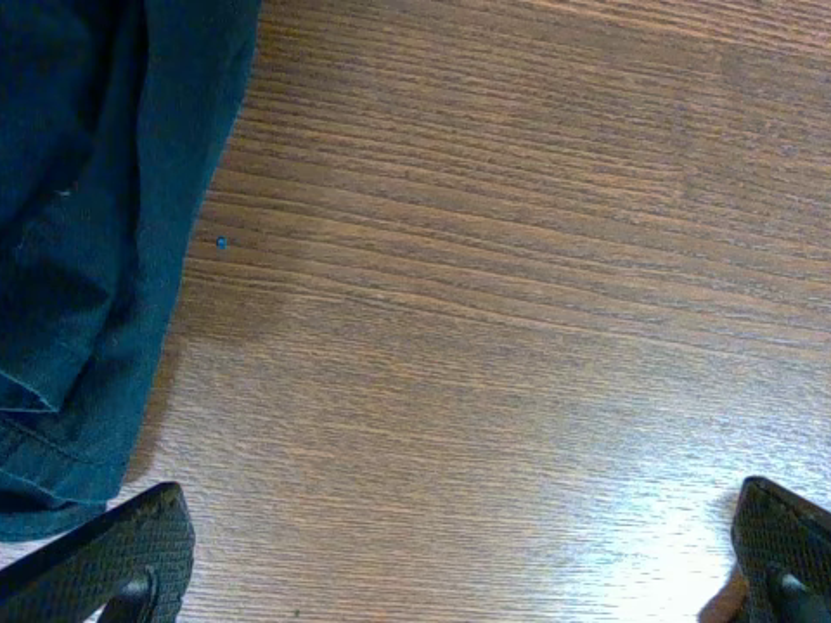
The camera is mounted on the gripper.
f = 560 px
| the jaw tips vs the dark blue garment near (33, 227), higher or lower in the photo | lower |
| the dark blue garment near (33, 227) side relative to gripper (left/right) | left |
